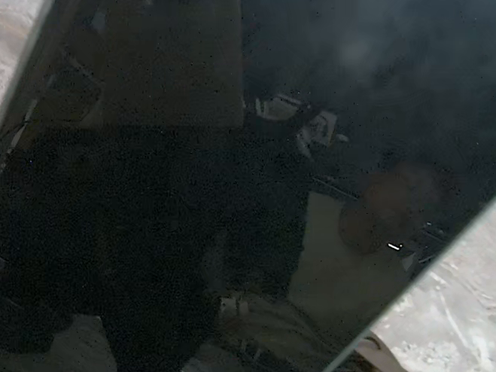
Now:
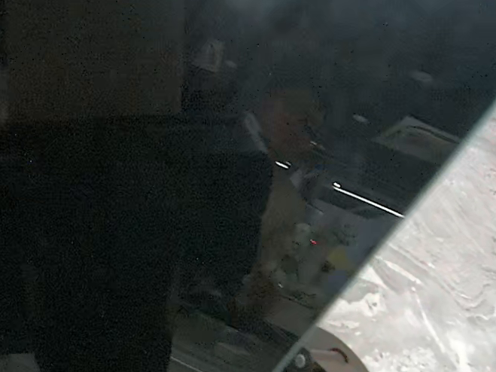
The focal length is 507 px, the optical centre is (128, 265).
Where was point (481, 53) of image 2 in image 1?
out of view
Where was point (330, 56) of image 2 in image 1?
[413, 94]
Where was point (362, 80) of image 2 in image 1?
[435, 110]
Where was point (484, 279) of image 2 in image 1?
out of view
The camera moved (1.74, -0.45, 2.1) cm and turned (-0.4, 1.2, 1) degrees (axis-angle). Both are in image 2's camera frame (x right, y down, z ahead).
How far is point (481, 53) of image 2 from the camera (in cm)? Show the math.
Match in image 1: out of view, so can't triangulate
Depth by eye ≈ 4.4 cm
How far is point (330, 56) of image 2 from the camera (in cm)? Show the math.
Match in image 1: (413, 94)
Lens distortion: small, but non-square pixels can throw off triangulation
Depth by eye ≈ 4.6 cm
